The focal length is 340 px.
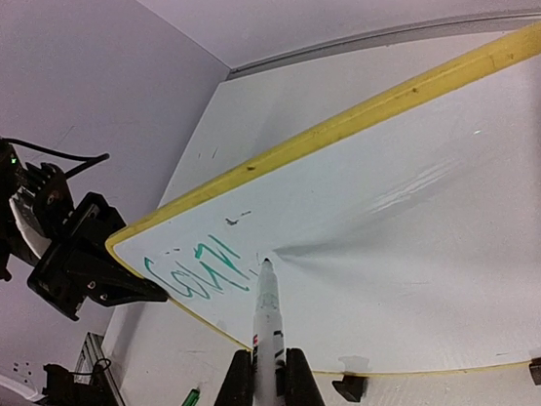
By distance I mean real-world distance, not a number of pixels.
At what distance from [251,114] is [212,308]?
1.468 feet

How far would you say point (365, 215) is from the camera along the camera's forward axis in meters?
0.12

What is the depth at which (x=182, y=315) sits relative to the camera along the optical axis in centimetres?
49.9

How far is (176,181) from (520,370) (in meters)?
0.69

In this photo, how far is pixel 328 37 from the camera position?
0.54 meters

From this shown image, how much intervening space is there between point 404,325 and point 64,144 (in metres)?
0.69

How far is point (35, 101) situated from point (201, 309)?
606 mm

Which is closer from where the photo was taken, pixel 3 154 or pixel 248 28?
pixel 3 154

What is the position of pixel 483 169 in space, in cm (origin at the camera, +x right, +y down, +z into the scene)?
(6.3, -1.0, 8.6)

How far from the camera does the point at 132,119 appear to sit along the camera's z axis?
68.9 cm

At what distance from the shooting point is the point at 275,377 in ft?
0.27

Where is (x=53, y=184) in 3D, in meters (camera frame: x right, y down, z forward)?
(-0.141, -0.011, 0.187)

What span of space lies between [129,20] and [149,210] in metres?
0.44

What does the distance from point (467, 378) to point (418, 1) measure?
1.448 feet

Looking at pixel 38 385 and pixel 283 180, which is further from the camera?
pixel 38 385

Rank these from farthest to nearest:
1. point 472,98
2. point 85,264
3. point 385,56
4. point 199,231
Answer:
point 385,56, point 85,264, point 199,231, point 472,98

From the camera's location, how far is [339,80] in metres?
0.46

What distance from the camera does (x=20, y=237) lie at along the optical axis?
0.824ft

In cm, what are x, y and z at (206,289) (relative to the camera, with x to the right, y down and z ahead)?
(-4.0, 5.4, 20.4)

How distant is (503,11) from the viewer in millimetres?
301

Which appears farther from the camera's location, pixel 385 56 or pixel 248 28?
pixel 248 28

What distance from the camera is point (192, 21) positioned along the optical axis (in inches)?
26.00

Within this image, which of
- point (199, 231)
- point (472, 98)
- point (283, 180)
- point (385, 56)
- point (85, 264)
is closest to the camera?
point (472, 98)
